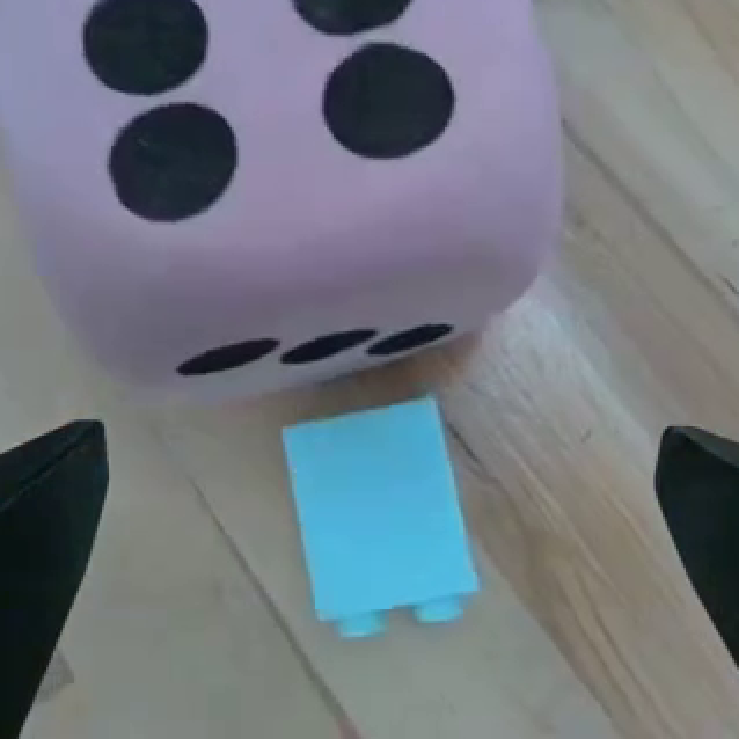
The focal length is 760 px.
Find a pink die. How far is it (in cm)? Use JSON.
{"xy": [272, 68], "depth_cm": 10.0}
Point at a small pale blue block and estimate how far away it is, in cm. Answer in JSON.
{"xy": [385, 538], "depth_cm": 14.8}
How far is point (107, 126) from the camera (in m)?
0.100
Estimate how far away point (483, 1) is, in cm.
10.1
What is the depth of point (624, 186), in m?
0.177
